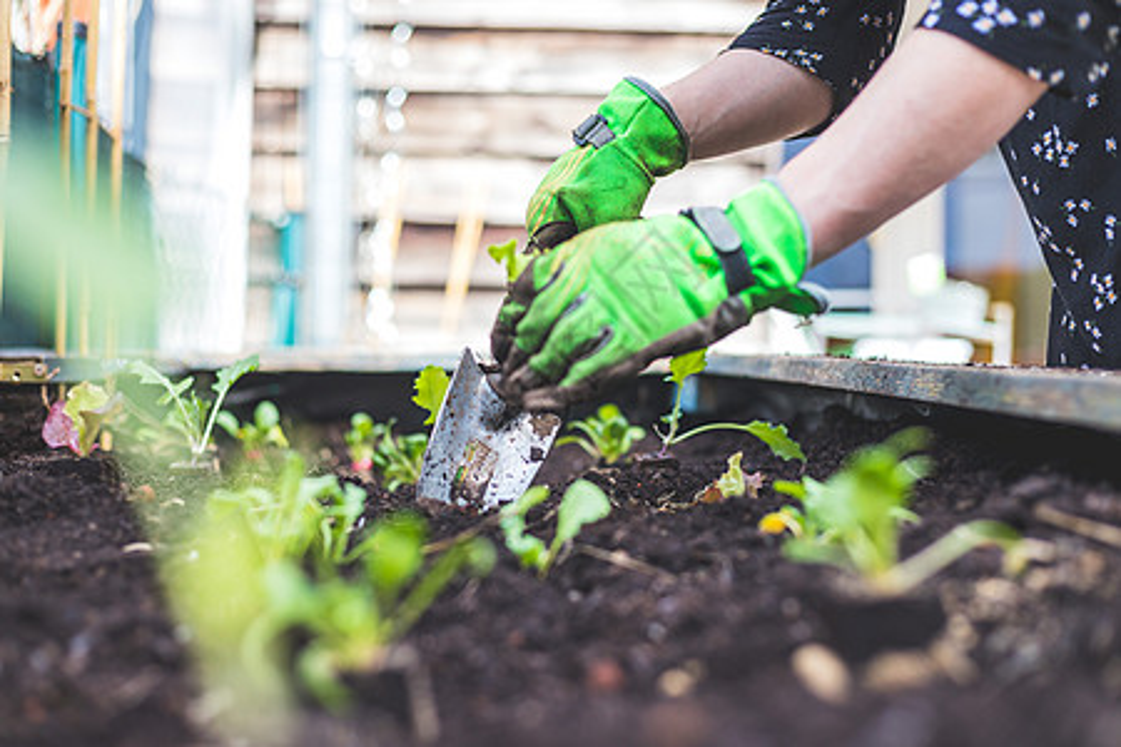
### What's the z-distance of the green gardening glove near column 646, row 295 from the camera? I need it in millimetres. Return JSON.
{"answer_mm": 798}

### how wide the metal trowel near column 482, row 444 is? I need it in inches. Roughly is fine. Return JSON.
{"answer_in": 3}

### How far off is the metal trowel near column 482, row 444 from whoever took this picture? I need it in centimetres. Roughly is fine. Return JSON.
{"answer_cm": 92}

